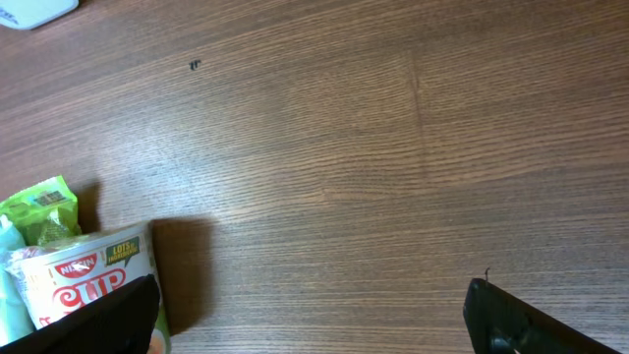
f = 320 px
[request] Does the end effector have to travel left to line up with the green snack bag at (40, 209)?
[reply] Yes.
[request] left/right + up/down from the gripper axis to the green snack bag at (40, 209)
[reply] Left by 9.5 in and down by 2.9 in.
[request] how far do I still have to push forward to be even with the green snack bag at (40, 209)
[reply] 6.7 in.
